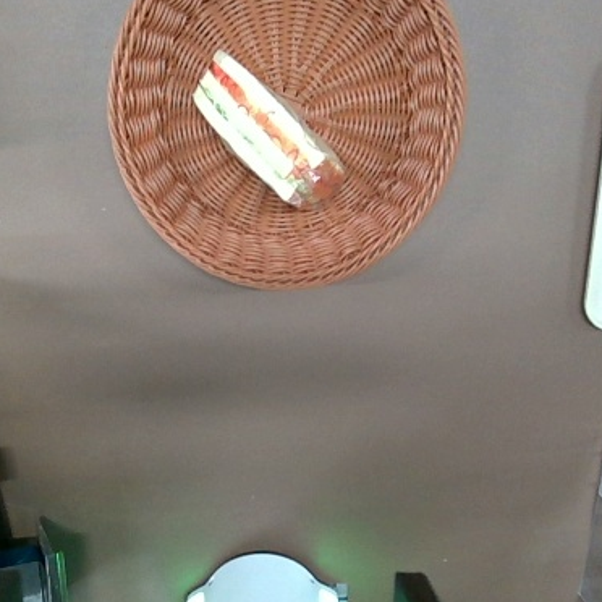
[request] The basket near x=385, y=178 stays put; if you carried the sandwich near x=264, y=128 there, would you move it right or left across the image?
[reply] right
[request] Looking at the gripper camera image, is the sandwich near x=264, y=128 narrower than 100 millimetres?
[reply] yes
